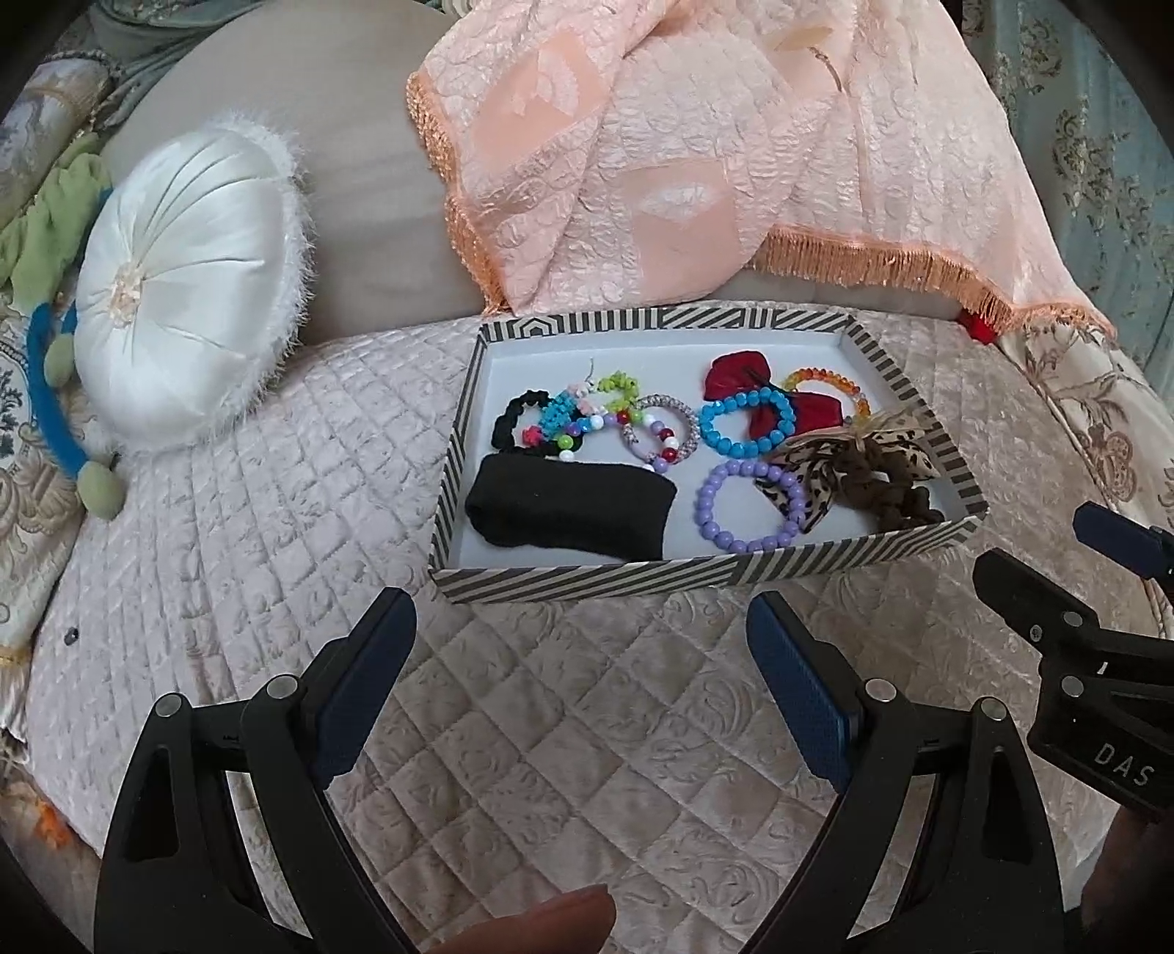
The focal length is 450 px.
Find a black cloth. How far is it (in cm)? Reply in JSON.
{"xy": [596, 508], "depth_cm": 23.2}
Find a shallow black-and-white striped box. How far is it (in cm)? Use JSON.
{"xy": [467, 584], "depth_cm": 21.0}
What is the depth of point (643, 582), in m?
0.211
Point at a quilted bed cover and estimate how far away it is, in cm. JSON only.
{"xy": [548, 746], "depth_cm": 17.7}
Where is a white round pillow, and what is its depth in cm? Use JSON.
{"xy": [213, 323], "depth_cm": 29.5}
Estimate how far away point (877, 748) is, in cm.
5.3
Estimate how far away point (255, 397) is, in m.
0.354
